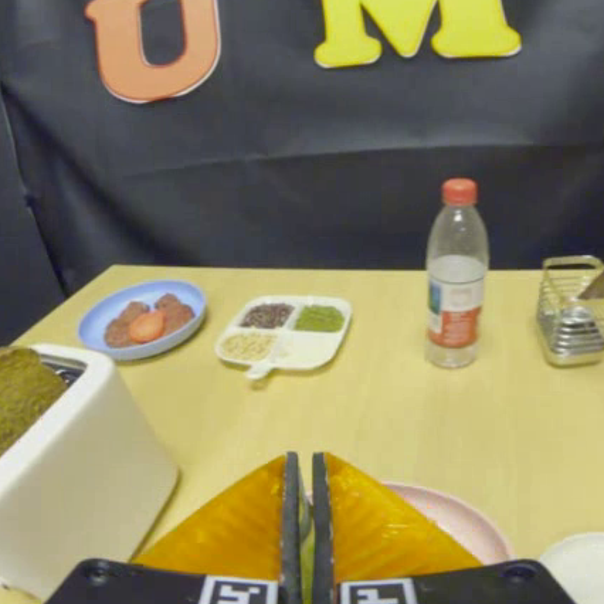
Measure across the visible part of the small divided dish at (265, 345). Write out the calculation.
Physical size: about 16.3 cm
Edges: (221, 334), (345, 334)
Size in the image = 345 - 221 = 124 px
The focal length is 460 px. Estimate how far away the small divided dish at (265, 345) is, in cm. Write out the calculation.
Distance = focal length * physical size / size in the image = 460 * 16.3 / 124 = 60.5 cm
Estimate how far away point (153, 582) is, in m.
0.061
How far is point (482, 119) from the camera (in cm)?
71.1
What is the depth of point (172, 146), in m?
0.850
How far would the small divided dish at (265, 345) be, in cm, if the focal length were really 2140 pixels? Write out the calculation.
Distance = focal length * physical size / size in the image = 2140 * 16.3 / 124 = 281.3 cm
